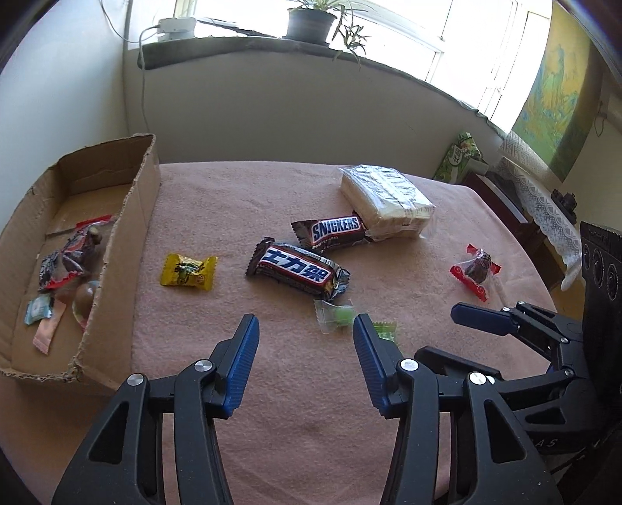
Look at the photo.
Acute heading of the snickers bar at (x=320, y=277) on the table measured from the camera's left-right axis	15 degrees
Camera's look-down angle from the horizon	47 degrees
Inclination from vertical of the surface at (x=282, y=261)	80 degrees
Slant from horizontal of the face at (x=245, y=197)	0 degrees
